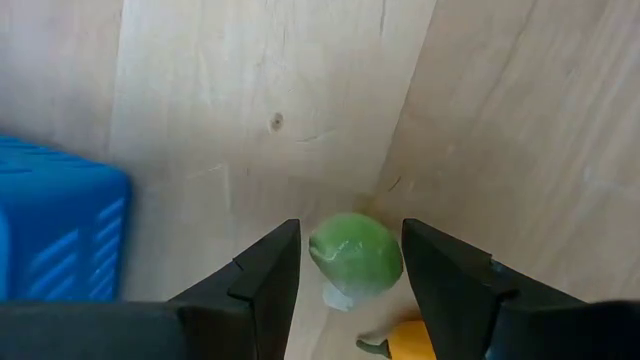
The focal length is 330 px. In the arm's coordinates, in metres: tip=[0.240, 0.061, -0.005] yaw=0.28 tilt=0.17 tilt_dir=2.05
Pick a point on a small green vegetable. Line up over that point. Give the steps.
Small green vegetable: at (356, 254)
Where the gripper would land: (352, 239)
Gap right in the picture ≈ 0.001 m
Gap up in the picture ≈ 0.002 m
Picture right, in the arm's axes = (cos(yaw), sin(yaw)) = (cos(0.28), sin(0.28)) = (0.961, 0.276)
Picture up, in the arm's axes = (-sin(yaw), cos(yaw)) = (-0.276, 0.961)
Move = gap right · picture right + gap up · picture up = 0.001 · (0.961, 0.276) + 0.002 · (-0.276, 0.961) = (0.000, 0.002) m
New position = tip + move = (0.240, 0.061) + (0.000, 0.002) = (0.240, 0.063) m
Length of the move = √(0.000² + 0.002²) = 0.002 m
Lined up already (within 0.02 m)? 0.002 < 0.02, so yes
